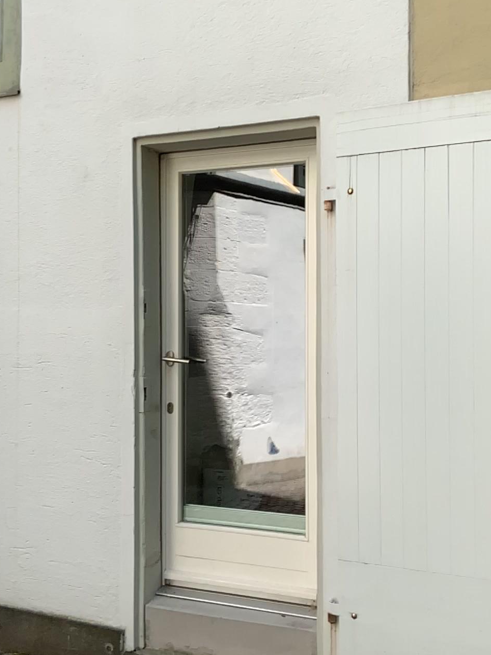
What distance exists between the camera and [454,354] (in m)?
2.75

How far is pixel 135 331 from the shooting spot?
132 inches

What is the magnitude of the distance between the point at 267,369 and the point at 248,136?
1692 mm

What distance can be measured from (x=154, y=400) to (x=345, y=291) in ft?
3.03

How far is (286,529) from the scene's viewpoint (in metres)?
3.39

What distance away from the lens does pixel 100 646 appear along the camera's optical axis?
3359mm

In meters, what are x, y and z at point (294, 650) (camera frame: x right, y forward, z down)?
(0.18, 3.09, 1.20)

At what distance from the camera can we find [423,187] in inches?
110

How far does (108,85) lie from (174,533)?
1.86m

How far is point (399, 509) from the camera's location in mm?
2826

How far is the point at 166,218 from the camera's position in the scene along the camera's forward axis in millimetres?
3436

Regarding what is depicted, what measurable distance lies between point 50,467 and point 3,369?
0.47m

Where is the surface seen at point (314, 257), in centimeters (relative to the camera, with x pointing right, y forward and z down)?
(26, 315, -27)

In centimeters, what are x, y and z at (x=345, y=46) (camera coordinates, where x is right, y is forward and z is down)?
(36, 299, -101)

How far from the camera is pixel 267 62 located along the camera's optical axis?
310cm

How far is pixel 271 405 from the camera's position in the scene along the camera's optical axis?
4.54 metres

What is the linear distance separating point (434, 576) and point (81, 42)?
98.2 inches

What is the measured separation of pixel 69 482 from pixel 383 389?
1.40 metres
